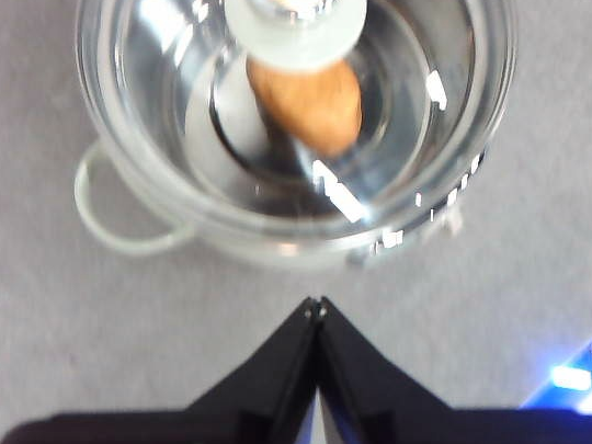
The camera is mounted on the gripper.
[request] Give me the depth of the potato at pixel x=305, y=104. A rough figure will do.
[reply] around 30 centimetres
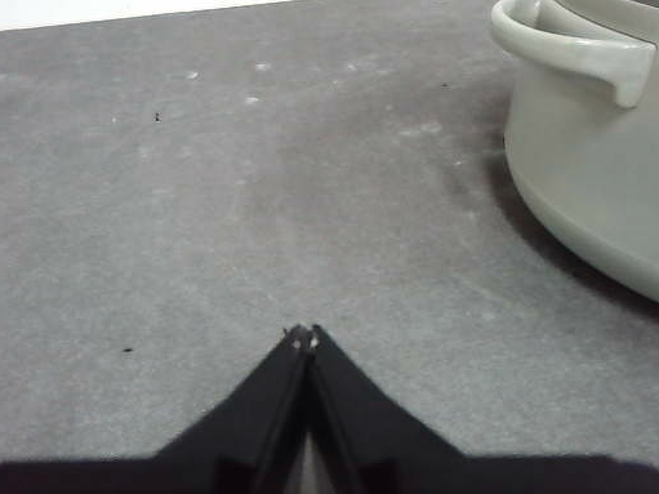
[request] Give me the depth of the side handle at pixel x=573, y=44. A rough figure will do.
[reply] around 21 centimetres
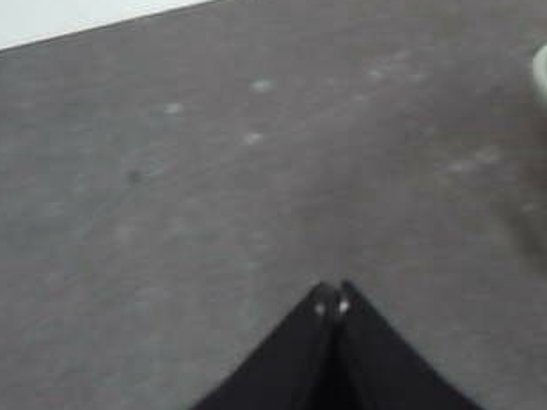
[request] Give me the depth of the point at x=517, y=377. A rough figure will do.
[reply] around 32 centimetres
